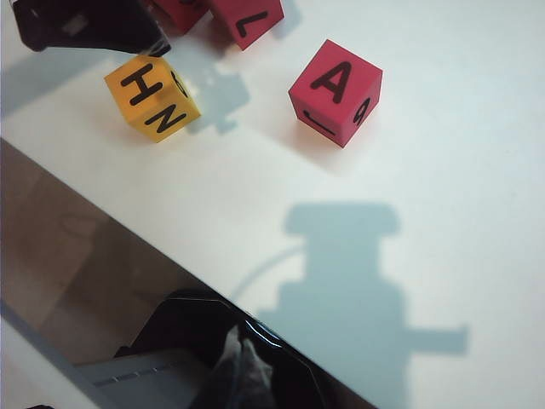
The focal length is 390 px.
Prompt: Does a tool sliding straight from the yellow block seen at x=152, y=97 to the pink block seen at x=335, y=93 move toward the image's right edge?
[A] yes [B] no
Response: A

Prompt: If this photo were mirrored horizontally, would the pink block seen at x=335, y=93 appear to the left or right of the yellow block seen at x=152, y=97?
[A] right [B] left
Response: B

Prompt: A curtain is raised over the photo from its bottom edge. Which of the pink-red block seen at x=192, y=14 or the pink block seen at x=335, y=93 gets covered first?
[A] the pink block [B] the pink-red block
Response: A

